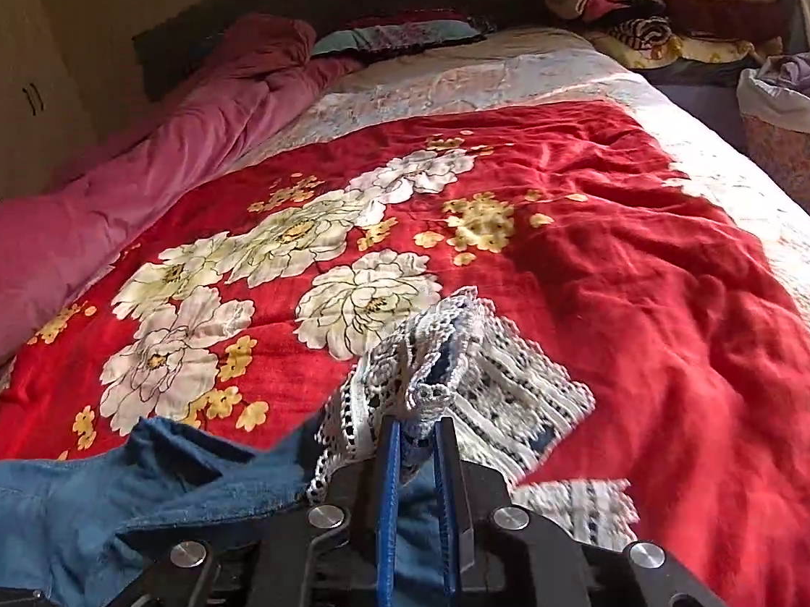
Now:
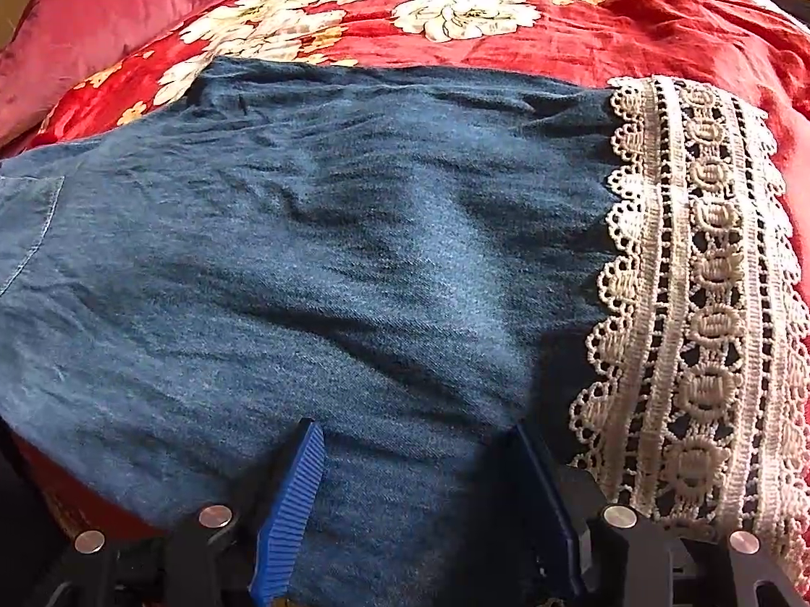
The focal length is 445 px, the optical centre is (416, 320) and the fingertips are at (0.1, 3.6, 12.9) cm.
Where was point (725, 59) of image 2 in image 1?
[631, 348]
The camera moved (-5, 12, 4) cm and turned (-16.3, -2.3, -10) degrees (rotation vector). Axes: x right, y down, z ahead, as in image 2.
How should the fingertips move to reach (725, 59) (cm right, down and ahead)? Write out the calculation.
Match in image 1: (631, 348)
Lens distortion: too large to triangulate
Depth ~ 17.2 cm
Right of the camera ~ 17.5 cm
Down from the camera ~ -14.7 cm
Offset = (right, down, depth) - fingertips = (17.5, -14.7, 17.2) - (0.1, 3.6, 12.9) = (17.4, -18.3, 4.3) cm
If I closed now, would that point be between the fingertips? no
